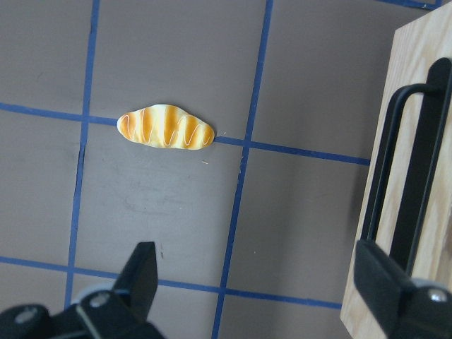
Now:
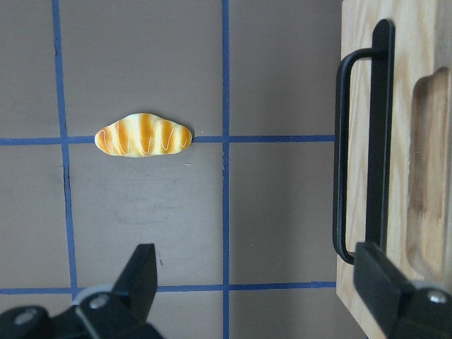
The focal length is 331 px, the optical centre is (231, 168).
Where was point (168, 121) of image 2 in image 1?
[193, 116]
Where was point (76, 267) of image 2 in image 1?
[76, 247]
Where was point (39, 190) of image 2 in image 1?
[51, 164]
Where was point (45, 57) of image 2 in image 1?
[80, 32]
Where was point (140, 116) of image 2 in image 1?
[166, 107]
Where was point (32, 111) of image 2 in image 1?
[58, 84]
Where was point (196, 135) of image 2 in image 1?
[218, 135]
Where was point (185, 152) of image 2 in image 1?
[204, 149]
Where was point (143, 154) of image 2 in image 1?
[164, 145]
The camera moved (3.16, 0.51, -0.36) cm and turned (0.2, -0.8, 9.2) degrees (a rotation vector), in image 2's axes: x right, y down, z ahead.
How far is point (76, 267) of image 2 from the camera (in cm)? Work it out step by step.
In image 1: (76, 247)
Lens distortion: small
Without the rotation = (76, 247) rotated by (-0.2, 0.8, -9.2) degrees = (96, 271)
Disparity in x = 96 - 76 = 20 px
Pixels from centre = 96 - 231 = -135 px
Depth = (focal length · move right - pixels from centre · move ahead) / disparity = (331 · 3.16 - (-135) · (-0.36)) / 20 = (1045.96 - 48.6) / 20 = 997.36 / 20 = 49.9 cm
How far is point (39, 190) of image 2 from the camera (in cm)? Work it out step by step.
In image 1: (51, 164)
Lens distortion: small
Without the rotation = (51, 164) rotated by (-0.2, 0.8, -9.2) degrees = (59, 193)
Disparity in x = 59 - 39 = 20 px
Pixels from centre = 59 - 231 = -172 px
Depth = (focal length · move right - pixels from centre · move ahead) / disparity = (331 · 3.16 - (-172) · (-0.36)) / 20 = (1045.96 - 61.92) / 20 = 984.04 / 20 = 49.2 cm
